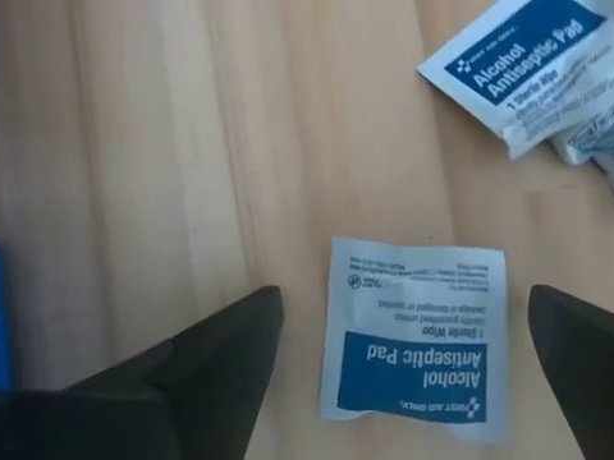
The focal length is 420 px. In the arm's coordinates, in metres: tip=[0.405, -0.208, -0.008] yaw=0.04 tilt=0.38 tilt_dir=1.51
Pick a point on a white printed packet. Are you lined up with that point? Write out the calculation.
White printed packet: at (416, 343)
Spot straight below the gripper: (411, 302)
Gap right in the picture ≈ 0.001 m
Gap up in the picture ≈ -0.010 m
Picture right, in the arm's axes = (cos(yaw), sin(yaw)) = (cos(0.04), sin(0.04)) = (0.999, 0.040)
Picture up, in the arm's axes = (-sin(yaw), cos(yaw)) = (-0.040, 0.999)
Move = gap right * picture right + gap up * picture up = 0.001 * (0.999, 0.040) + (-0.010) * (-0.040, 0.999) = (0.001, -0.010) m
Target = tip + move = (0.405, -0.208) + (0.001, -0.010) = (0.406, -0.218) m
Length of the move = sqrt(0.001^2 + (-0.010)^2) = 0.010 m
Lined up (within 0.02 m)? 0.010 < 0.02, so yes
